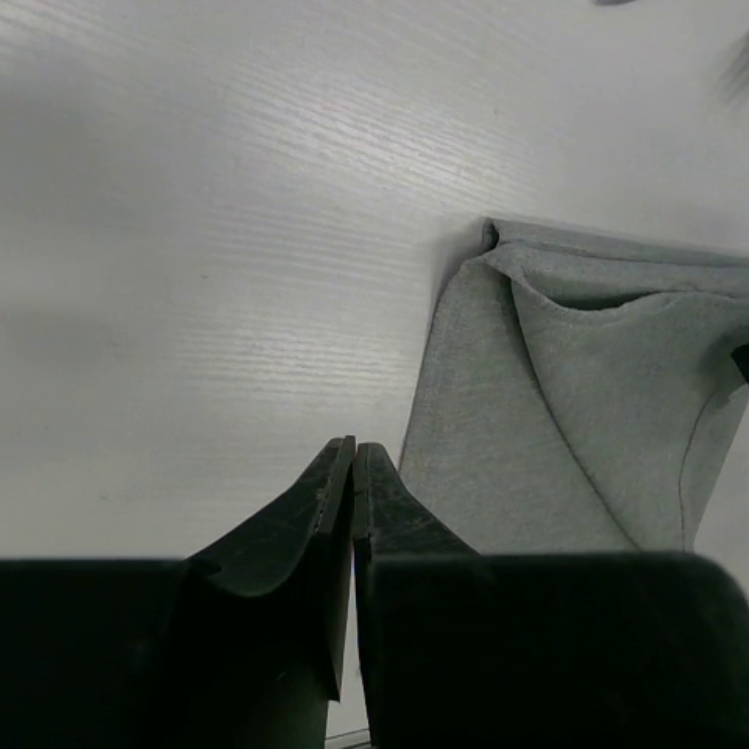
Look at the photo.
Prompt: Which way, and how far, should the hand shift sideways to be centered on the thin grey cloth napkin near [581, 401]?
(a) 113 millimetres right
(b) 113 millimetres left
Response: a

Prompt: Give the along-axis distance from the fingertip plane to the thin grey cloth napkin near [581, 401].
(a) 213 millimetres
(b) 114 millimetres
(c) 32 millimetres
(d) 61 millimetres
Response: b

